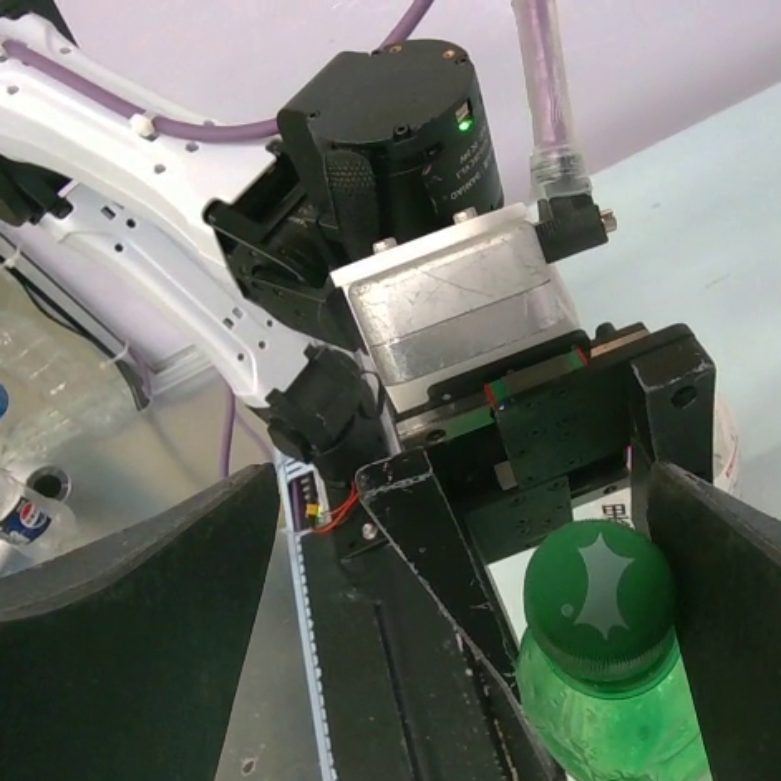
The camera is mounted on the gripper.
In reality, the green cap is 29 millimeters wide.
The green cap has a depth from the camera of 125 millimeters.
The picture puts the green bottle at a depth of 128 millimeters.
